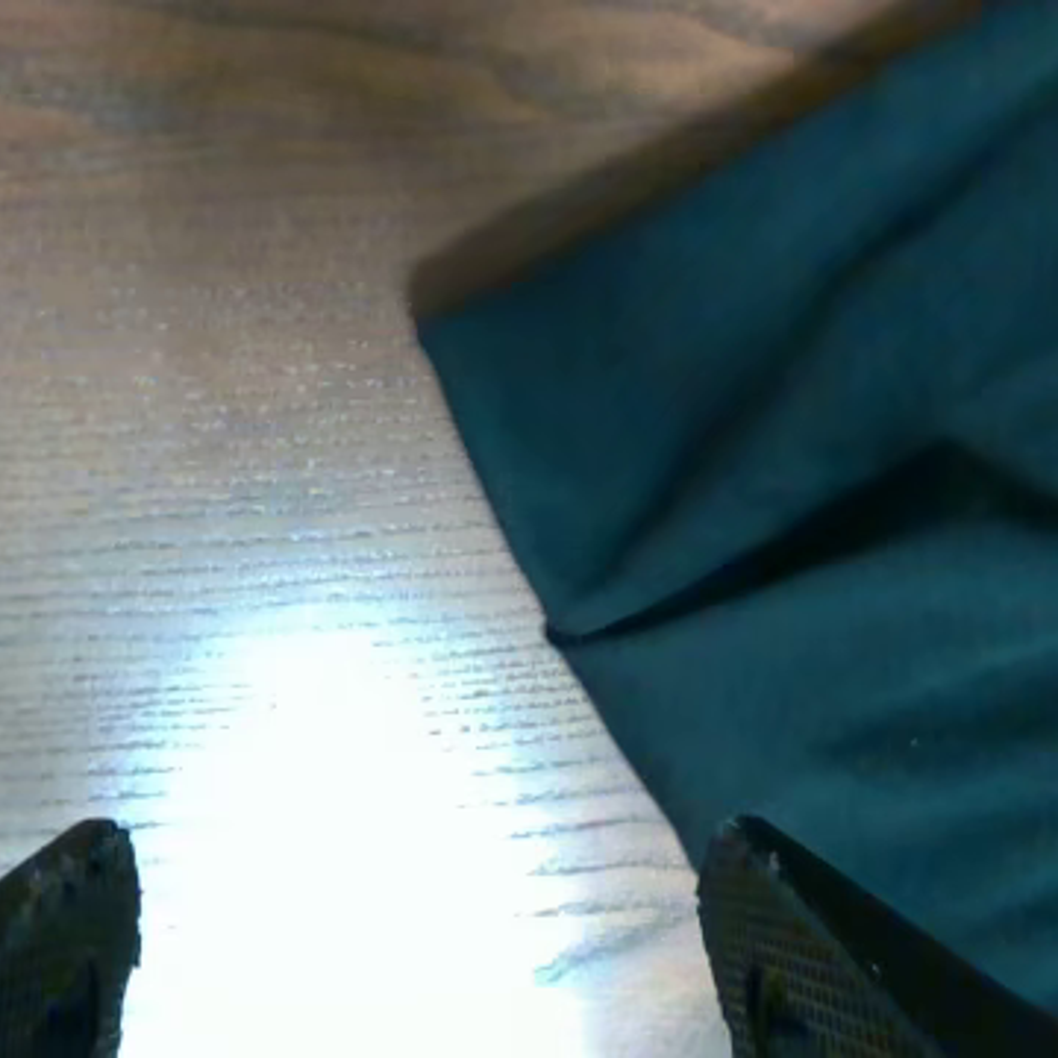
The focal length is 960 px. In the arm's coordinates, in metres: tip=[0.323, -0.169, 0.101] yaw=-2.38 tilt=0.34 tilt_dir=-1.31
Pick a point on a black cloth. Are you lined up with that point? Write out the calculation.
Black cloth: at (909, 415)
Spot straight below the gripper: (332, 606)
Offset right in the picture: about 0.128 m
Offset up in the picture: about 0.041 m
Picture right, in the arm's axes = (cos(yaw), sin(yaw)) = (cos(-2.38), sin(-2.38)) = (-0.724, -0.690)
Picture up, in the arm's axes = (-sin(yaw), cos(yaw)) = (0.690, -0.724)
Move = offset right * picture right + offset up * picture up = 0.128 * (-0.724, -0.690) + 0.041 * (0.690, -0.724) = (-0.064, -0.118) m
New position = tip + move = (0.323, -0.169) + (-0.064, -0.118) = (0.259, -0.287) m
Length of the move = sqrt((-0.064)^2 + (-0.118)^2) = 0.134 m
Lined up (within 0.02 m)? 0.134 >= 0.02, so no
